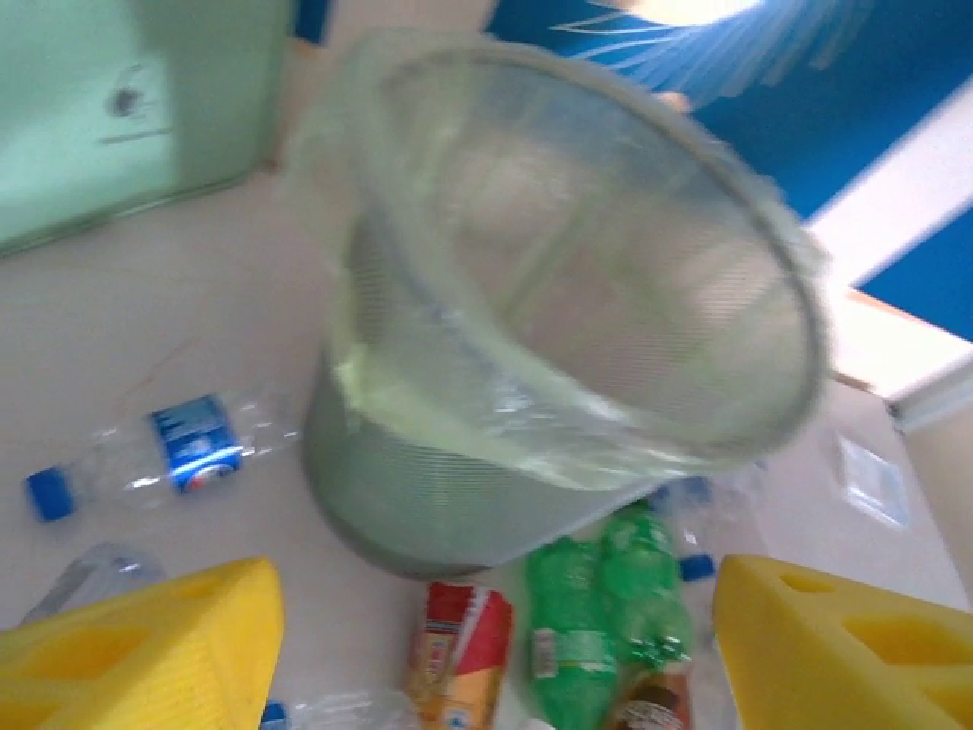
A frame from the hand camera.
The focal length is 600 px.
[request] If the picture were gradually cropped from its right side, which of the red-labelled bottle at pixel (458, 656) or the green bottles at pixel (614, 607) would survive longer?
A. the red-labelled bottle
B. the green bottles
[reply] A. the red-labelled bottle
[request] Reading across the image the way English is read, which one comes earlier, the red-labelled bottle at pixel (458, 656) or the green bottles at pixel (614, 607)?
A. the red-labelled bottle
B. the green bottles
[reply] A. the red-labelled bottle
